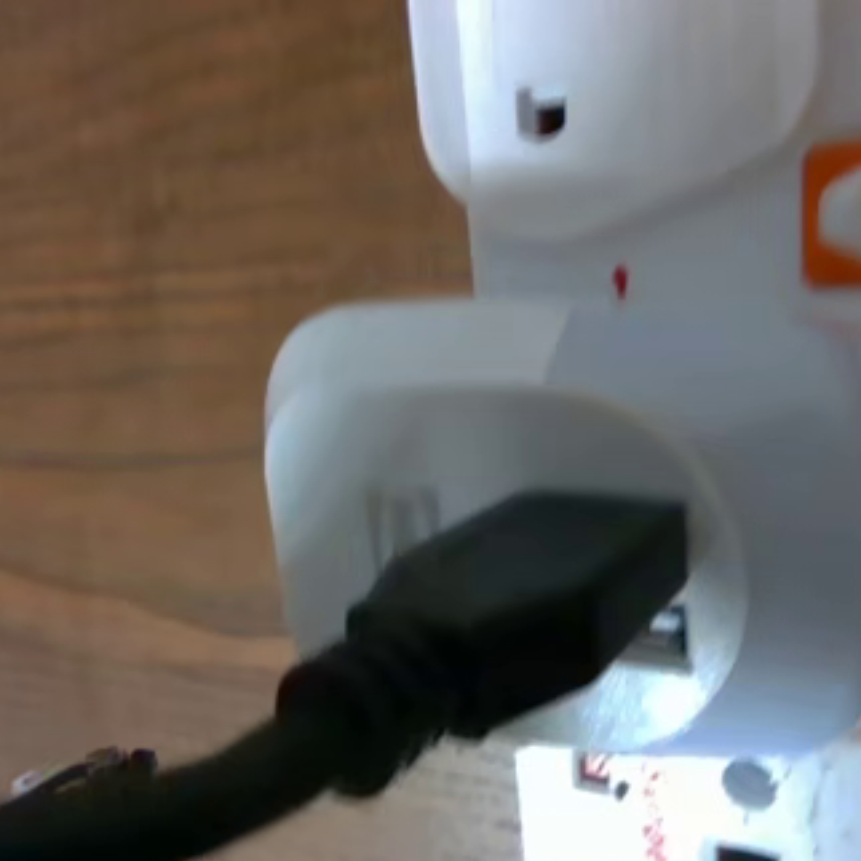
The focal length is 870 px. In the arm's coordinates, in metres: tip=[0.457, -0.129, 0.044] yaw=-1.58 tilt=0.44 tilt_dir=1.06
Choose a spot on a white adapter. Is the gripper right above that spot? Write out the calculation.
White adapter: at (453, 402)
Going straight down, the gripper lands at: (675, 620)
Gap right in the picture ≈ -0.006 m
Gap up in the picture ≈ 0.044 m
Picture right, in the arm's axes = (cos(yaw), sin(yaw)) = (cos(-1.58), sin(-1.58)) = (-0.009, -1.000)
Picture up, in the arm's axes = (-sin(yaw), cos(yaw)) = (1.000, -0.009)
Move = gap right * picture right + gap up * picture up = -0.006 * (-0.009, -1.000) + 0.044 * (1.000, -0.009) = (0.044, 0.006) m
New position = tip + move = (0.457, -0.129) + (0.044, 0.006) = (0.501, -0.123) m
Length of the move = sqrt(0.044^2 + 0.006^2) = 0.044 m
Lined up (within 0.02 m)? 0.044 >= 0.02, so no
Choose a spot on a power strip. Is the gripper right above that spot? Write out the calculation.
Power strip: at (701, 856)
Going straight down, the gripper lands at: (675, 620)
Gap right in the picture ≈ 0.011 m
Gap up in the picture ≈ -0.025 m
Picture right, in the arm's axes = (cos(yaw), sin(yaw)) = (cos(-1.58), sin(-1.58)) = (-0.009, -1.000)
Picture up, in the arm's axes = (-sin(yaw), cos(yaw)) = (1.000, -0.009)
Move = gap right * picture right + gap up * picture up = 0.011 * (-0.009, -1.000) + (-0.025) * (1.000, -0.009) = (-0.025, -0.011) m
New position = tip + move = (0.457, -0.129) + (-0.025, -0.011) = (0.432, -0.140) m
Length of the move = sqrt((-0.025)^2 + (-0.011)^2) = 0.027 m
Lined up (within 0.02 m)? 0.027 >= 0.02, so no
